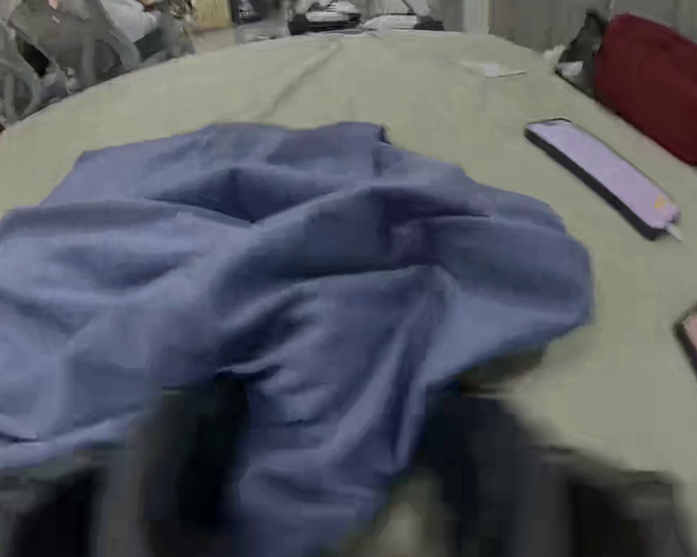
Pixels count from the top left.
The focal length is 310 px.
the point at (x=532, y=275) depth (from camera):
109 mm
farther object (the point at (x=419, y=68) | the point at (x=522, y=394)):
the point at (x=419, y=68)
viewer distance to the point at (x=415, y=318):
109 mm
the point at (x=170, y=119) distance to camera:
286 mm
estimated depth of the point at (x=127, y=138):
268 mm
the point at (x=462, y=14) depth value:
1988 mm
